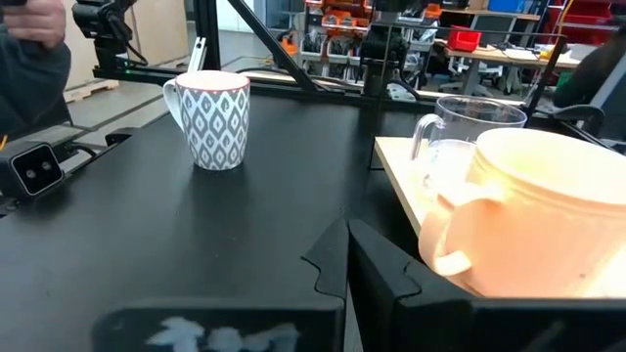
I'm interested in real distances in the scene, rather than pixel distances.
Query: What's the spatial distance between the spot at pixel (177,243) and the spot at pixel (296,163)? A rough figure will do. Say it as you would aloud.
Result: Eight inches
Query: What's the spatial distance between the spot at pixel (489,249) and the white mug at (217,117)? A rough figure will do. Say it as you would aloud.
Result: Twelve inches
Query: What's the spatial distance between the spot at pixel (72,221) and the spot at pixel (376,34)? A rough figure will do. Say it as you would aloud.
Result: Twenty-two inches
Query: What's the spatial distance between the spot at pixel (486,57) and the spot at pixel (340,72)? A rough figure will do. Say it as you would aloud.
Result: Forty-one inches
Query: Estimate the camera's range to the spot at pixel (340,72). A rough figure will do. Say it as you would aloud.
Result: Ninety-nine inches
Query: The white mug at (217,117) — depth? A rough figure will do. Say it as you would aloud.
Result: Fourteen inches
